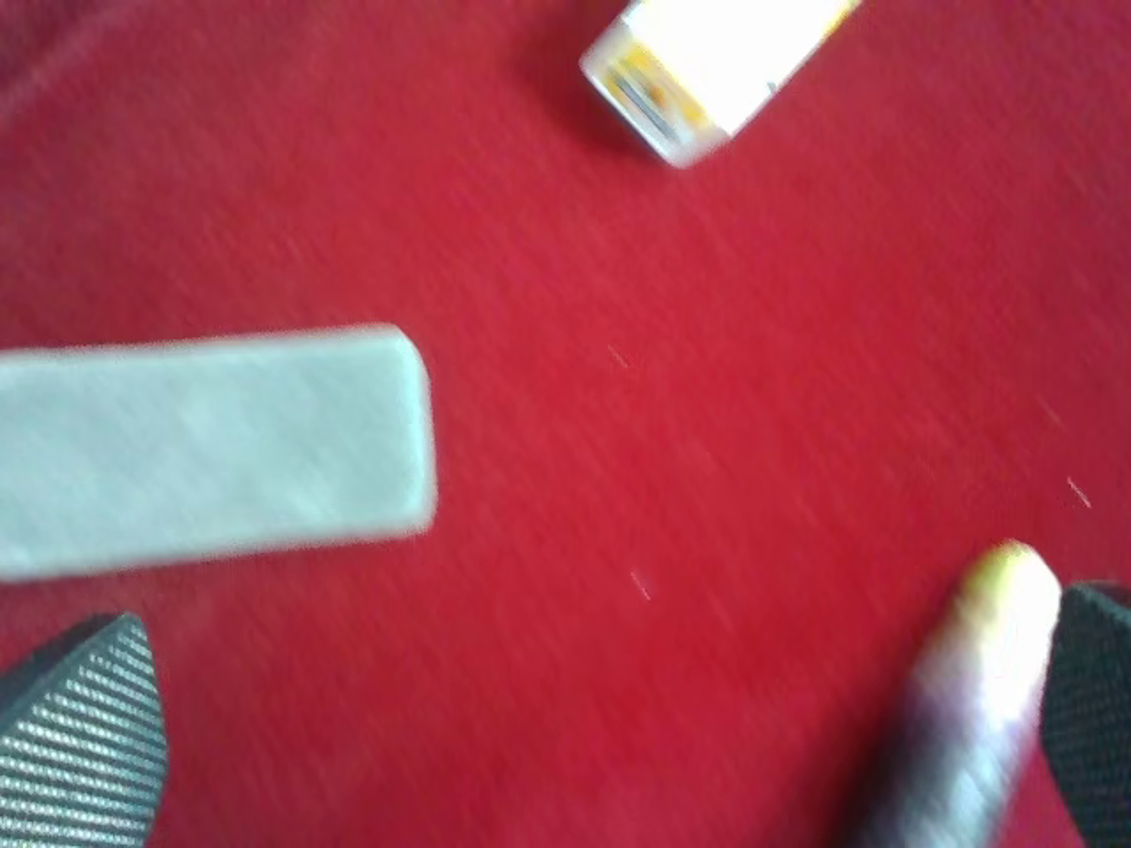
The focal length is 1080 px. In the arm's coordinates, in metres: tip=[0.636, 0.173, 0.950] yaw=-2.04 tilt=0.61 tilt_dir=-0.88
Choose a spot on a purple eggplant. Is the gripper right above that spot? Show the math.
Purple eggplant: at (962, 725)
Spot straight below the gripper: (397, 625)
Error right in the image ≈ 0.171 m
Error up in the image ≈ -0.038 m
Image right, in the arm's axes = (cos(yaw), sin(yaw)) = (cos(-2.04), sin(-2.04)) = (-0.452, -0.892)
Image up, in the arm's axes = (-sin(yaw), cos(yaw)) = (0.892, -0.452)
Move = error right * image right + error up * image up = 0.171 * (-0.452, -0.892) + (-0.038) * (0.892, -0.452) = (-0.111, -0.135) m
Target = tip + move = (0.636, 0.173) + (-0.111, -0.135) = (0.525, 0.038) m
Length of the move = sqrt((-0.111)^2 + (-0.135)^2) = 0.175 m
Lined up (within 0.02 m)? 0.175 >= 0.02, so no
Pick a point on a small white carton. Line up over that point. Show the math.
Small white carton: at (705, 71)
Spot straight below the gripper: (397, 625)
Error right in the image ≈ 0.084 m
Error up in the image ≈ 0.155 m
Image right, in the arm's axes = (cos(yaw), sin(yaw)) = (cos(-2.04), sin(-2.04)) = (-0.452, -0.892)
Image up, in the arm's axes = (-sin(yaw), cos(yaw)) = (0.892, -0.452)
Move = error right * image right + error up * image up = 0.084 * (-0.452, -0.892) + 0.155 * (0.892, -0.452) = (0.100, -0.145) m
Target = tip + move = (0.636, 0.173) + (0.100, -0.145) = (0.736, 0.028) m
Length of the move = sqrt(0.100^2 + (-0.145)^2) = 0.176 m
Lined up already (within 0.02 m)? 0.176 >= 0.02, so no
